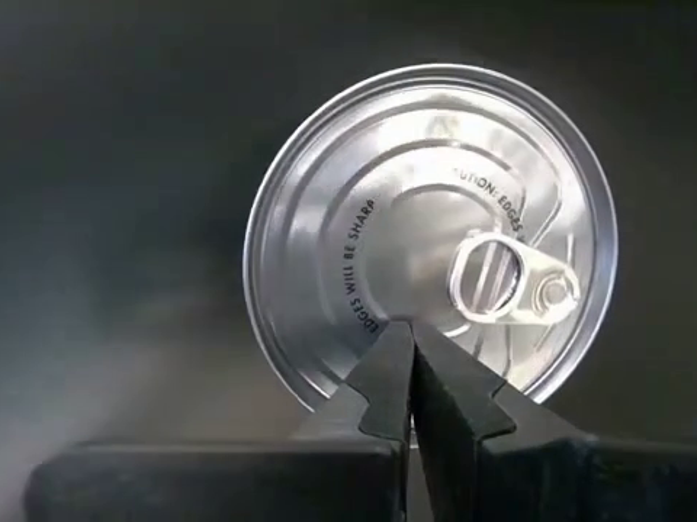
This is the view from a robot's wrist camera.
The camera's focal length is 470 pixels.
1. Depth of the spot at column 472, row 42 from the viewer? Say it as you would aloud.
twelve centimetres
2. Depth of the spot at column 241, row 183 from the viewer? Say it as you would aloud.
twelve centimetres
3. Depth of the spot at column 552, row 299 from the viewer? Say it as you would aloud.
thirteen centimetres
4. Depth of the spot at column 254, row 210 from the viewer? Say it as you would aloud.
twelve centimetres
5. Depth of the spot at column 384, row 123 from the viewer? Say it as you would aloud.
twelve centimetres
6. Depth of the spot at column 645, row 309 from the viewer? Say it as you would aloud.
fifteen centimetres
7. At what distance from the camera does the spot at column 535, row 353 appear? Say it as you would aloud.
thirteen centimetres
